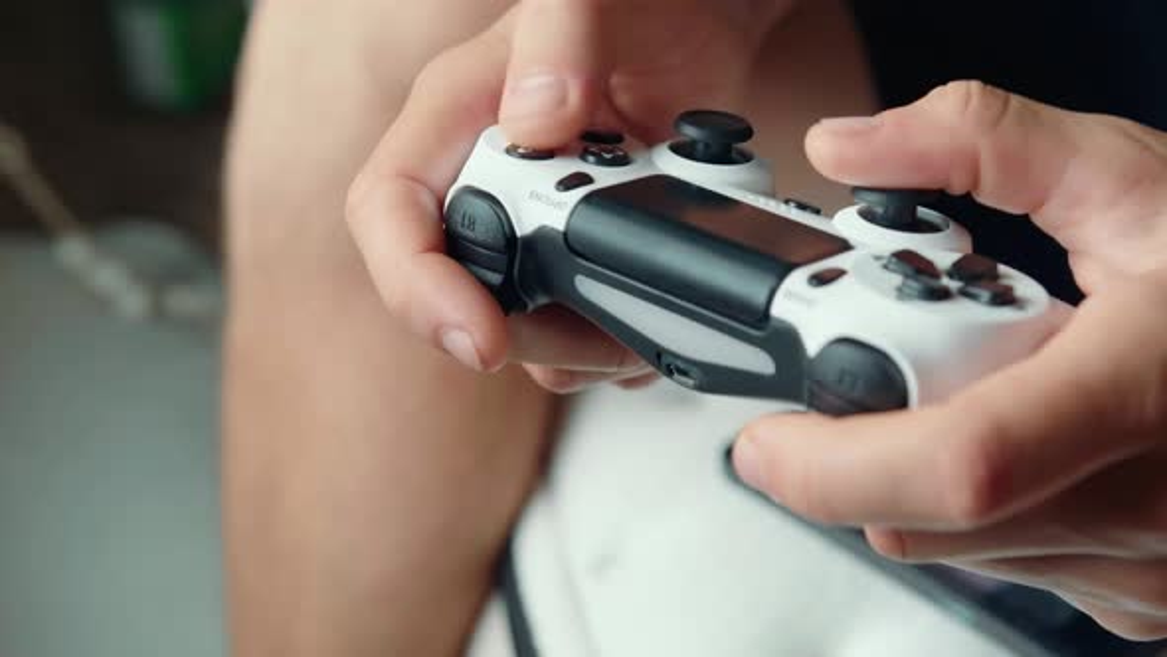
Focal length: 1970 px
Is the black touchpad @ x=695, y=244 nearer the camera than the spot at x=661, y=93, or is it the reverse? -> black touchpad @ x=695, y=244
Report the depth value at the white game controller @ x=742, y=272. In centimetres, please. -> 45.1
As seen in the photo, which lies farther from the camera: the spot at x=307, y=410 or the spot at x=1164, y=169? -> spot at x=307, y=410
